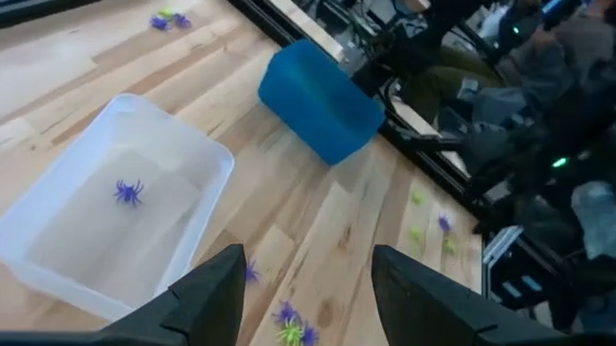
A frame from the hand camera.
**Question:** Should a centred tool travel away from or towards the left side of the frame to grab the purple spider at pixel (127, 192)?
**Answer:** towards

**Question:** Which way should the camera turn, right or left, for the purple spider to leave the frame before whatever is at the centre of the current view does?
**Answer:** right

